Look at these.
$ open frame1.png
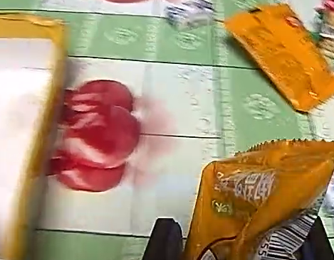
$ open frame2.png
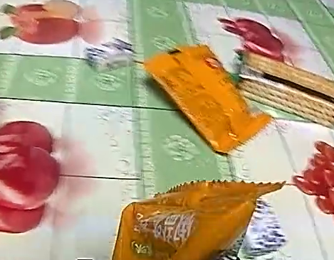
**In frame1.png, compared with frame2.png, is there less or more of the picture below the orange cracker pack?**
More

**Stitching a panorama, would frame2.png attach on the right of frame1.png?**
Yes

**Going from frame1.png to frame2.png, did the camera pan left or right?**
Right

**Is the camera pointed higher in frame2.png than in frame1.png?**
Yes

